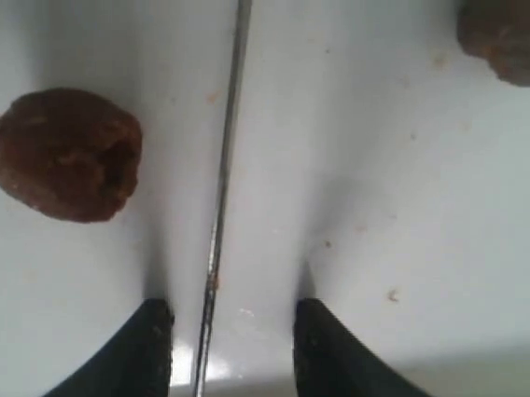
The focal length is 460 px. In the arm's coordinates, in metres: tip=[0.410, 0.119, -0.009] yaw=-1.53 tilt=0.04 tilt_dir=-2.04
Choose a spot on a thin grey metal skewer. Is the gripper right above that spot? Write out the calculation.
Thin grey metal skewer: at (211, 272)
Going straight down, the gripper lands at: (235, 332)
Gap right in the image ≈ -0.006 m
Gap up in the image ≈ 0.018 m
Image right, in the arm's axes = (cos(yaw), sin(yaw)) = (cos(-1.53), sin(-1.53)) = (0.041, -0.999)
Image up, in the arm's axes = (-sin(yaw), cos(yaw)) = (0.999, 0.041)
Move = gap right × image right + gap up × image up = -0.006 × (0.041, -0.999) + 0.018 × (0.999, 0.041) = (0.018, 0.007) m
Goal = tip + move = (0.410, 0.119) + (0.018, 0.007) = (0.428, 0.126) m
Length of the move = √(0.018² + 0.007²) = 0.019 m
Lined up (within 0.02 m)? 0.019 < 0.02, so yes
